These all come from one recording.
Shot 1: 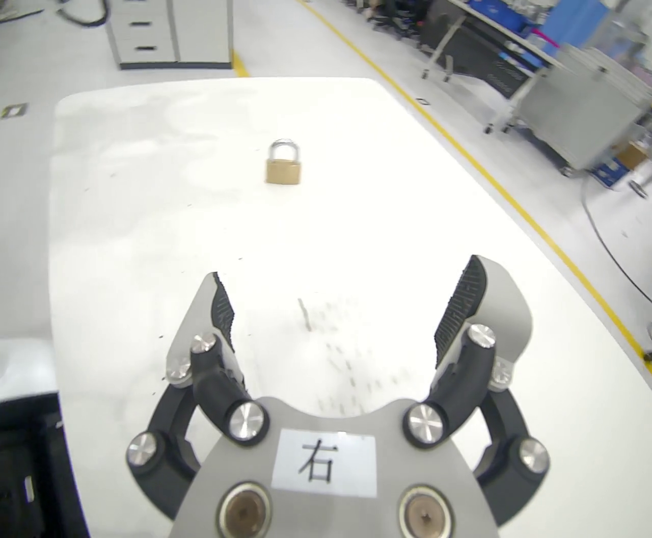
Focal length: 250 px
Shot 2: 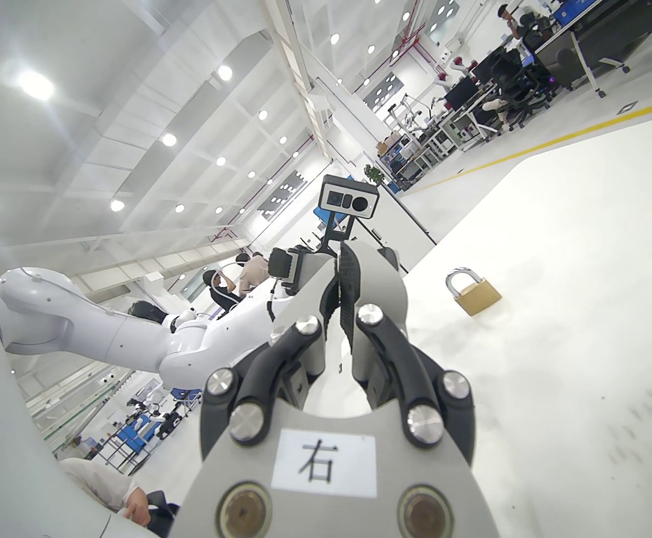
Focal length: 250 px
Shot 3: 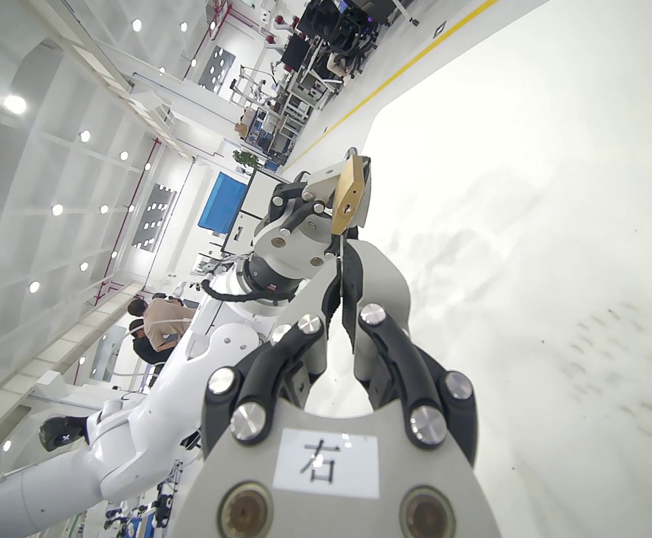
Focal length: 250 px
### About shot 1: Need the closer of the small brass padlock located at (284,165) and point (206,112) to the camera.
the small brass padlock located at (284,165)

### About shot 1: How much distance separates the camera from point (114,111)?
about 331 millimetres

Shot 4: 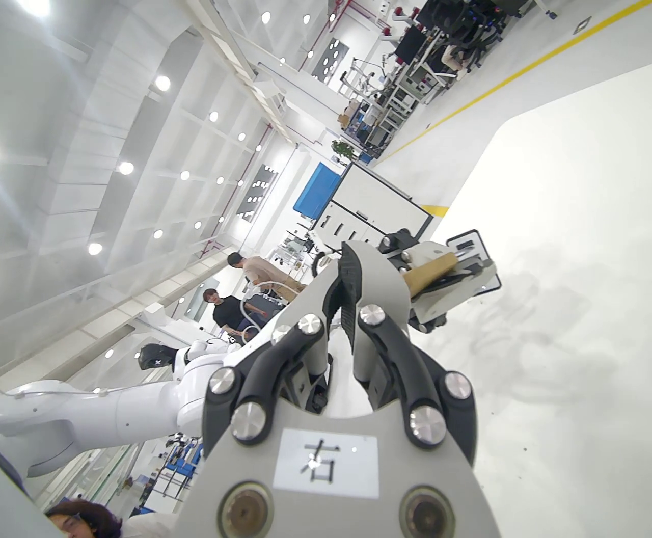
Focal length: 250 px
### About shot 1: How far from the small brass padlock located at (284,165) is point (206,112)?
about 188 millimetres

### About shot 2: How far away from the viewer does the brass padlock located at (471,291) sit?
about 298 millimetres

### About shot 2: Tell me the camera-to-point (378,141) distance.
about 4986 millimetres

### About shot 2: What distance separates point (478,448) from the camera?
about 187 millimetres

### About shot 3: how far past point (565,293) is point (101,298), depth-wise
about 4979 millimetres

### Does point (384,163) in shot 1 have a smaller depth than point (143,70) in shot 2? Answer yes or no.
yes

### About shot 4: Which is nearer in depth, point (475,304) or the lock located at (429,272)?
the lock located at (429,272)

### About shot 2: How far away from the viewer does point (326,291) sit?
about 106 millimetres

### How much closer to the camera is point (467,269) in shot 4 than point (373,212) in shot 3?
278 millimetres

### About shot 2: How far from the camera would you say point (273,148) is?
about 5399 millimetres

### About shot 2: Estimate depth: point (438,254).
about 520 millimetres

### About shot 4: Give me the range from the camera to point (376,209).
about 2149 millimetres

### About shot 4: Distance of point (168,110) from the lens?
about 3187 millimetres

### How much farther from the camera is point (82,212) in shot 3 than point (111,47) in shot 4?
2007 millimetres

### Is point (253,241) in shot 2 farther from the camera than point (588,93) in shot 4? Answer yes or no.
yes

